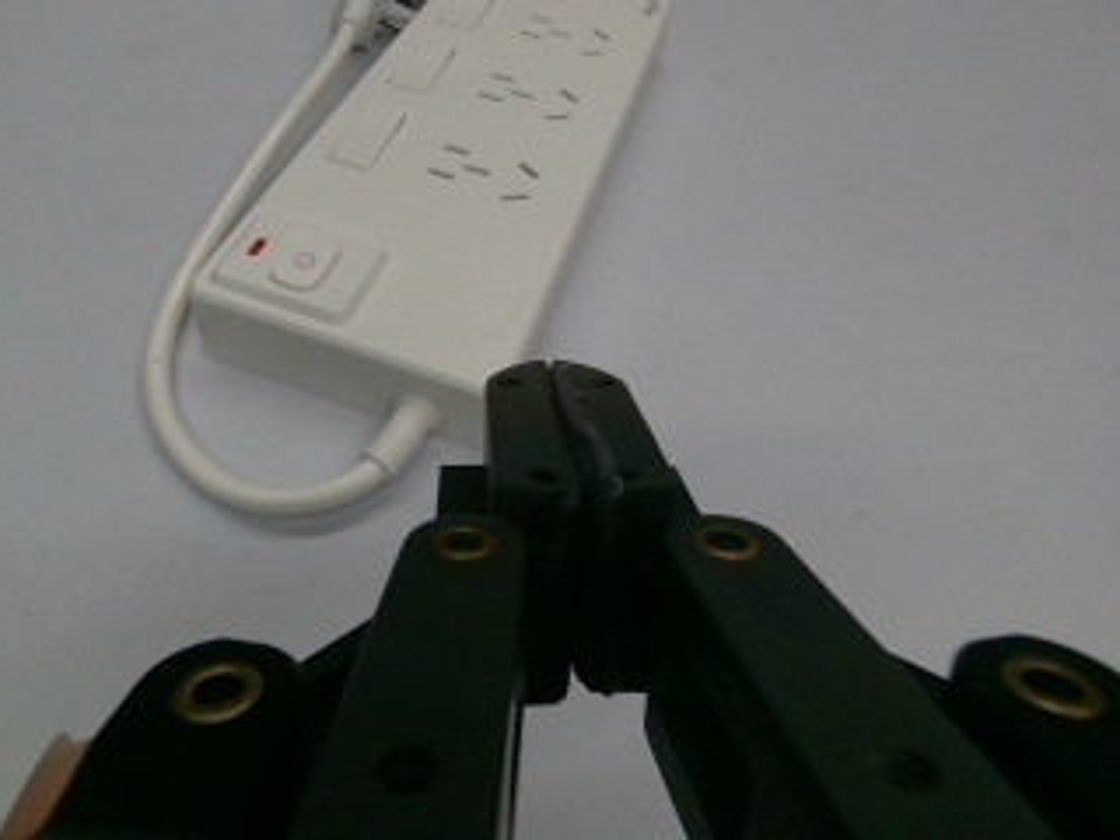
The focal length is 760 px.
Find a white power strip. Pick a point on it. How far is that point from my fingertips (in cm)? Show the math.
Where the fingertips would meet: pixel (564, 434), depth ≈ 11.2 cm
White power strip: pixel (446, 194), depth ≈ 22.0 cm
Forward = object depth - fingertip depth = 22.0 - 11.2 = 10.8 cm
Right of the fingertips ≈ -2.5 cm
Down from the fingertips ≈ -6.7 cm
Straight-line distance = √(forward² + right² + down²) = √(10.8² + (-2.5)² + (-6.7)²) = 13.0 cm
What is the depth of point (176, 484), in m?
0.185
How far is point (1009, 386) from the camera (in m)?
0.230
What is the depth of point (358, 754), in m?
0.052
